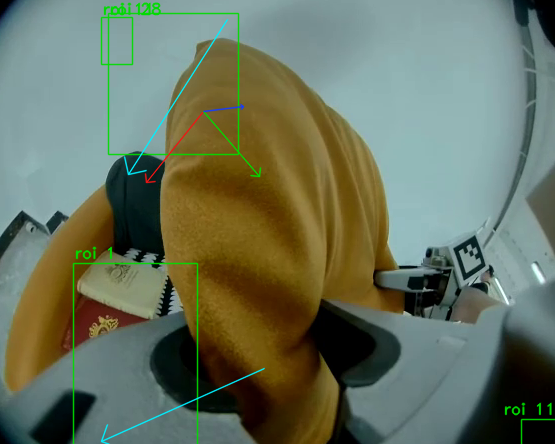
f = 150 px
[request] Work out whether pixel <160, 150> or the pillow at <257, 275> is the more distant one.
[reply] Pixel <160, 150>.
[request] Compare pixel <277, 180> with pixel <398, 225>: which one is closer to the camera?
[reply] Pixel <277, 180>.
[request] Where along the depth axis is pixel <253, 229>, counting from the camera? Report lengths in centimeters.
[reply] 6.0 cm.
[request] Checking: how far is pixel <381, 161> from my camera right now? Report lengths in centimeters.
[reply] 48.7 cm.
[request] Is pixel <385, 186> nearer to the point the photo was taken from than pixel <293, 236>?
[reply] No.
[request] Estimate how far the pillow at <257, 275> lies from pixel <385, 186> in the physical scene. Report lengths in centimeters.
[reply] 71.9 cm.
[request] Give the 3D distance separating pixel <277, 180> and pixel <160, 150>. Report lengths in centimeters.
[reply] 50.6 cm.
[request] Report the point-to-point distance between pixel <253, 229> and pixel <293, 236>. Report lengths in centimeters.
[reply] 1.8 cm.
